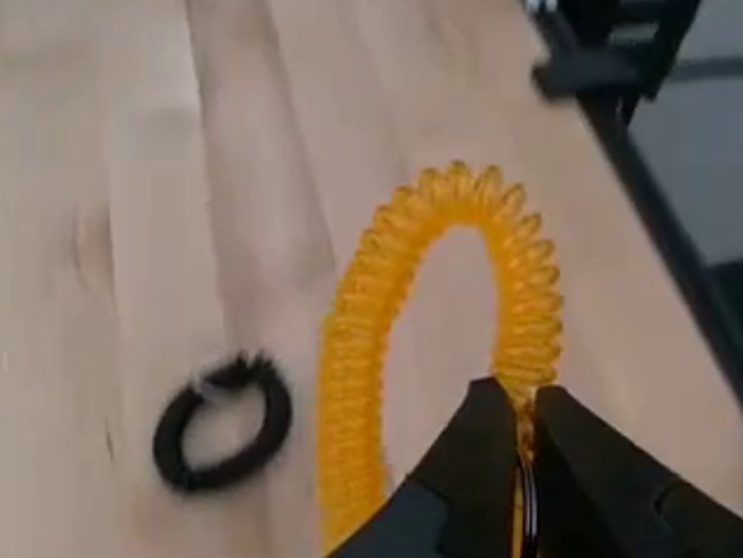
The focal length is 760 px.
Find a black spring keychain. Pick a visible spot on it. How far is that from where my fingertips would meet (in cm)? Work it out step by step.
Where the fingertips would meet: at (524, 424), depth ≈ 11.0 cm
Black spring keychain: at (247, 371), depth ≈ 29.4 cm
Forward = object depth − fingertip depth = 29.4 − 11.0 = 18.4 cm
Right of the fingertips ≈ -9.0 cm
Down from the fingertips ≈ 1.2 cm
Distance = √(forward² + right² + down²) = √(18.4² + (-9.0)² + 1.2²) = 20.5 cm
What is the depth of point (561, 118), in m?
0.413
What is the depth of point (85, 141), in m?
0.362
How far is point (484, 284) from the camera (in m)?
0.343
